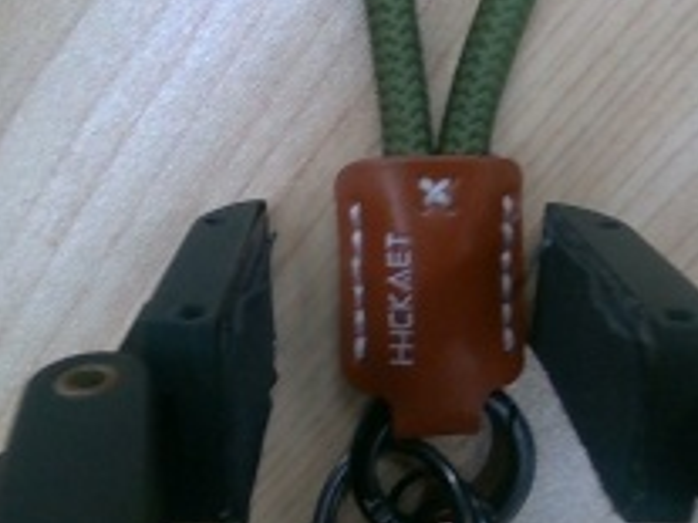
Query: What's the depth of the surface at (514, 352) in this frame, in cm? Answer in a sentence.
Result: Along the camera's viewing axis, the surface at (514, 352) is 9.3 cm out.
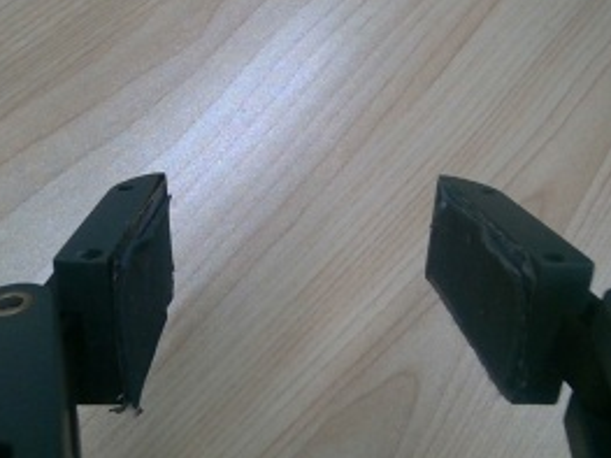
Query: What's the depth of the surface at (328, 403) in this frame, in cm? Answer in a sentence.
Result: Along the camera's viewing axis, the surface at (328, 403) is 14.3 cm out.
